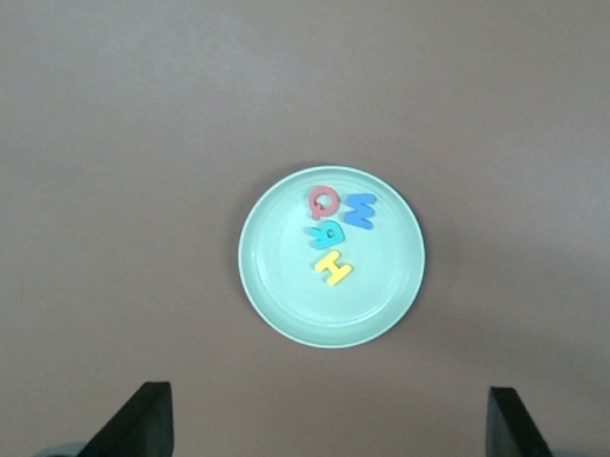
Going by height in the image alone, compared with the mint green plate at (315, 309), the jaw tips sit lower.
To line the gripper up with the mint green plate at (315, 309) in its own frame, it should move 46 mm to the left and 87 mm down.
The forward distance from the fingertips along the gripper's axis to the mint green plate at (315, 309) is 433 mm.
